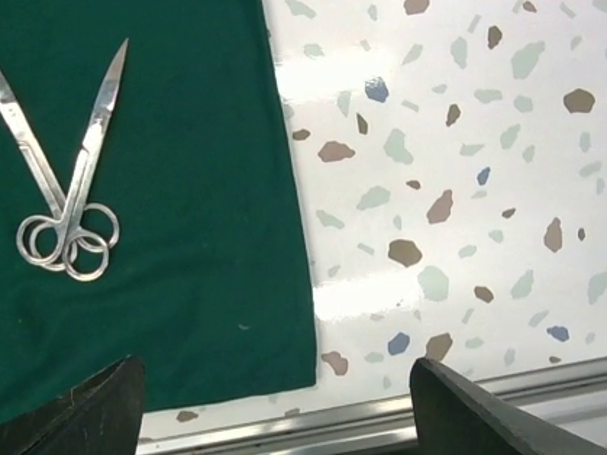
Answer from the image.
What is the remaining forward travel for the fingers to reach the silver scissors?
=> 6.7 inches
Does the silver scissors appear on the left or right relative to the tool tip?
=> left
